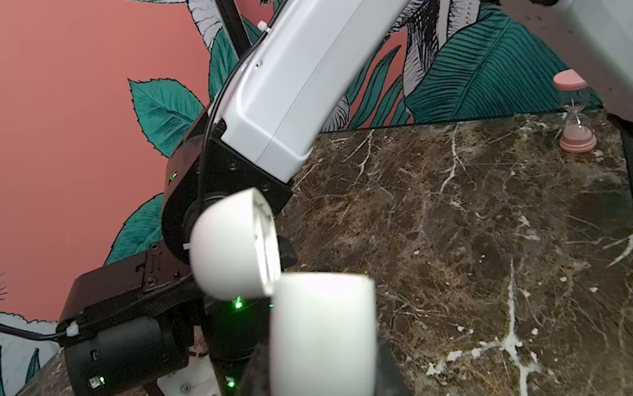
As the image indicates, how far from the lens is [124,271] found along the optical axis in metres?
0.260

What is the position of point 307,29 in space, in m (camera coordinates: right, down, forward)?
(-0.005, -0.083, 0.200)

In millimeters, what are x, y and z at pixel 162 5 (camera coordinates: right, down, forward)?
(-319, -374, 784)

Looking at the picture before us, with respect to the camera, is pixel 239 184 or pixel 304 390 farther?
pixel 239 184

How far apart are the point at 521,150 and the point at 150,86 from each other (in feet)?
2.229

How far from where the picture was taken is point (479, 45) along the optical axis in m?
0.707

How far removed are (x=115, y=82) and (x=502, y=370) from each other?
0.720 meters

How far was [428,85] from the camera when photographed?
2.623 ft

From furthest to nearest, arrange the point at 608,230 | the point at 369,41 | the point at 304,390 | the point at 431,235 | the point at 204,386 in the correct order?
the point at 431,235 > the point at 608,230 > the point at 204,386 > the point at 369,41 > the point at 304,390

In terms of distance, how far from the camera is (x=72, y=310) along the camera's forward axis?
0.792 feet

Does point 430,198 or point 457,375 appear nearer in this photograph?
point 457,375

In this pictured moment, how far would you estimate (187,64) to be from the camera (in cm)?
84.2

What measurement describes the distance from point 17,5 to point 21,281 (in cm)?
39.2

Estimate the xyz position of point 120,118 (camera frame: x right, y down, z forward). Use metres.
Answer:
(-0.363, -0.142, 0.730)

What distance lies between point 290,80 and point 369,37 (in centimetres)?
5.0

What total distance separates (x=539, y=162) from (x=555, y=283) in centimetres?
20.6

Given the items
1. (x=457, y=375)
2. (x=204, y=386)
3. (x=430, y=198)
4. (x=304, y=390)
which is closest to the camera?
(x=304, y=390)

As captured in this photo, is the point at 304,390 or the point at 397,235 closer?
the point at 304,390

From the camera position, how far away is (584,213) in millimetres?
471

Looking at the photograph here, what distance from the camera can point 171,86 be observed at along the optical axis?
812mm

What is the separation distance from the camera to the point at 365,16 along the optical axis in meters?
0.206

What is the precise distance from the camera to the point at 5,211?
0.598m

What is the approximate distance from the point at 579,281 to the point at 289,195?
344mm
